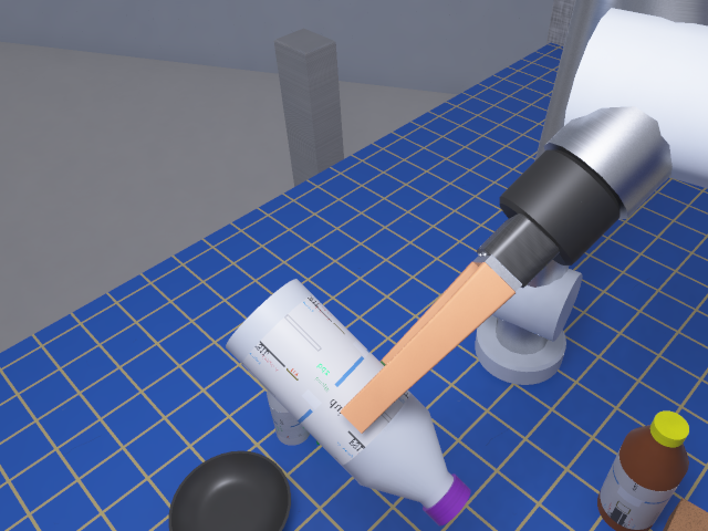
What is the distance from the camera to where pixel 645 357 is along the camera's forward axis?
800mm

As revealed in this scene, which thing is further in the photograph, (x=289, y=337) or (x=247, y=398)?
(x=247, y=398)

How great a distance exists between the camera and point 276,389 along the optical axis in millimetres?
377

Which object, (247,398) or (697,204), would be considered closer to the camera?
(247,398)

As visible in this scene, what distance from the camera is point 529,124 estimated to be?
1241 mm

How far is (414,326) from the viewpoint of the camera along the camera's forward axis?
0.427 metres

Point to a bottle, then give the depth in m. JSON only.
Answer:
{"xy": [326, 383], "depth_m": 0.365}

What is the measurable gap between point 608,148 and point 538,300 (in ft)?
1.232

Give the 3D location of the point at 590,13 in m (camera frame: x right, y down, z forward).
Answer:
(0.215, -0.230, 0.551)

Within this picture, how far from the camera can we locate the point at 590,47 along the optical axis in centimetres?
34.9

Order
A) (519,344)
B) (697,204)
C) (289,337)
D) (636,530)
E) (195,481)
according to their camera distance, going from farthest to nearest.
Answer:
1. (697,204)
2. (519,344)
3. (195,481)
4. (636,530)
5. (289,337)

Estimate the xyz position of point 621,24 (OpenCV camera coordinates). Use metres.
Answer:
(0.154, -0.139, 0.349)

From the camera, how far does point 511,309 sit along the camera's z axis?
71.6 centimetres

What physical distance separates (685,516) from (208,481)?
503 millimetres

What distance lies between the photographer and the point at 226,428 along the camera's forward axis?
2.485ft

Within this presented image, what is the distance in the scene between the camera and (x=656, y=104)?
1.096 feet

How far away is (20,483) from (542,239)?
0.671m

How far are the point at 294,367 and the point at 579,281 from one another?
18.43 inches
